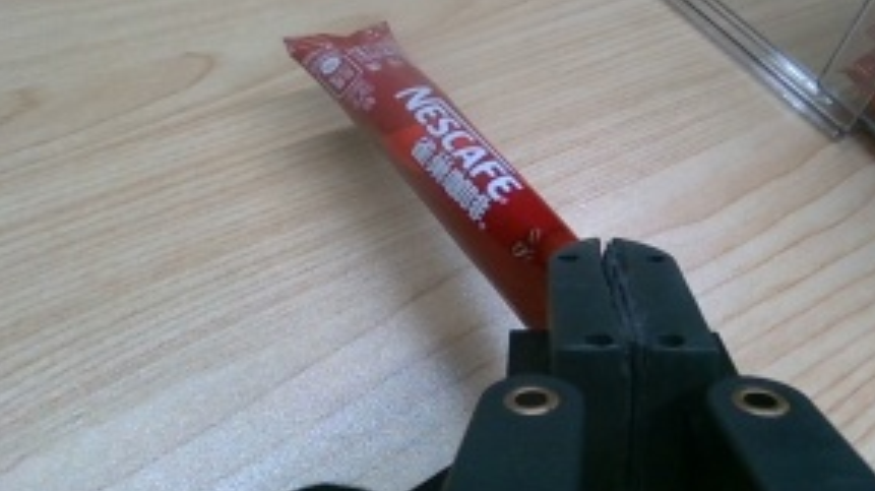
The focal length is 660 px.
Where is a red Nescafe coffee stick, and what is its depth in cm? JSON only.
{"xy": [492, 211], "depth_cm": 11.8}
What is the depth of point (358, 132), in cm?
17.4
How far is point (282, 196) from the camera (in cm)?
15.6
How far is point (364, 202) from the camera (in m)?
0.16
